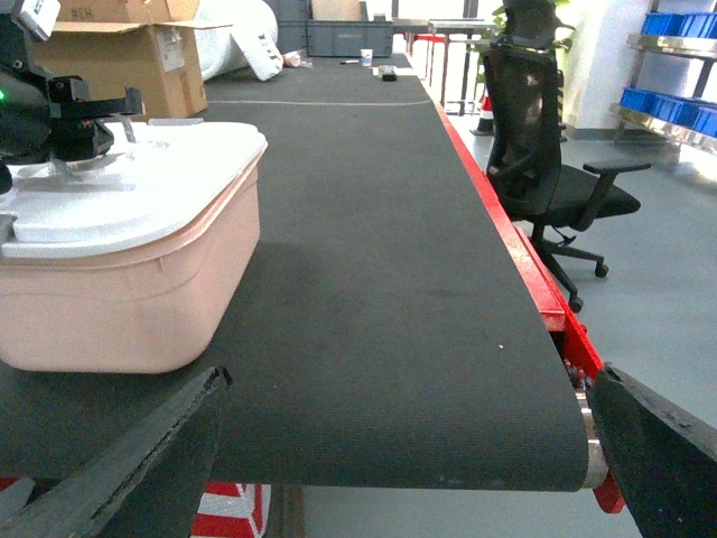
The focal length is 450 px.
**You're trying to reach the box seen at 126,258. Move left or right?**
left

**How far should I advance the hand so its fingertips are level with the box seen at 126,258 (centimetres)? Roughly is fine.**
about 19 centimetres

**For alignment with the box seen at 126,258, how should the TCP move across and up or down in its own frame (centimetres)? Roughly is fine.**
left by 18 centimetres and down by 7 centimetres

